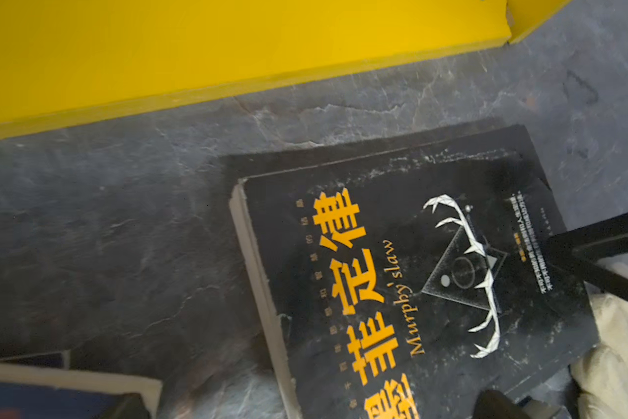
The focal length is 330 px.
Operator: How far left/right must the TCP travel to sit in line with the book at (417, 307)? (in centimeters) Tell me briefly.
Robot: Something like 6.4 cm to the right.
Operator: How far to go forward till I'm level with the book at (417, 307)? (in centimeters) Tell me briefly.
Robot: Approx. 8.0 cm.
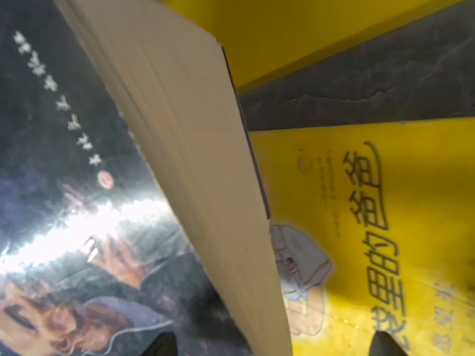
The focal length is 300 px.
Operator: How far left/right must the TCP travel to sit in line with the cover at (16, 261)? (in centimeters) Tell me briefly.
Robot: Something like 9.0 cm to the left.
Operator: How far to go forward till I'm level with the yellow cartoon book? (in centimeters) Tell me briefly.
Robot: Approx. 2.9 cm.
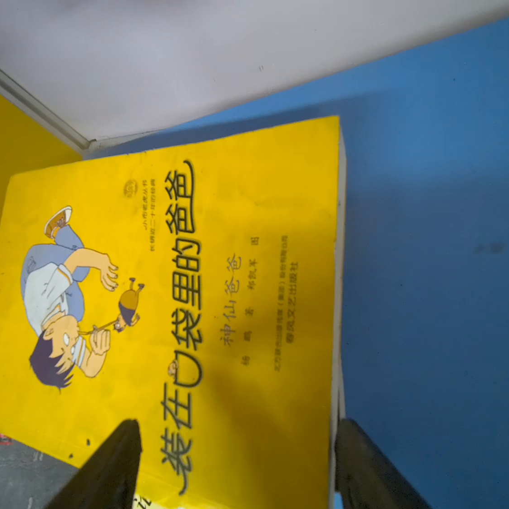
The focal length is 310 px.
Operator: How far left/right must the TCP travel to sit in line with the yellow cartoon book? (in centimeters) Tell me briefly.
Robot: Something like 3.0 cm to the left.
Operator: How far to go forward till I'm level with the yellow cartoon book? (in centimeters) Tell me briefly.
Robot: Approx. 4.6 cm.
